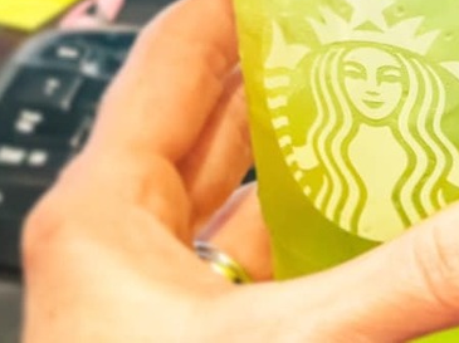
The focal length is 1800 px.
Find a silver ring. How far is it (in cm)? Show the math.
Location: (221, 263)
Endpoints: (194, 243), (249, 282)
Size in the image = √((249 - 194)² + (282 - 243)²) = 67 px
Actual size ≈ 1.3 cm
Depth = focal length × actual size / size in the image = 1800 × 1.3 / 67 = 34.9 cm
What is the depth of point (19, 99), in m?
0.391
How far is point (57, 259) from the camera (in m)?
0.316
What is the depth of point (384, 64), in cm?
26.7
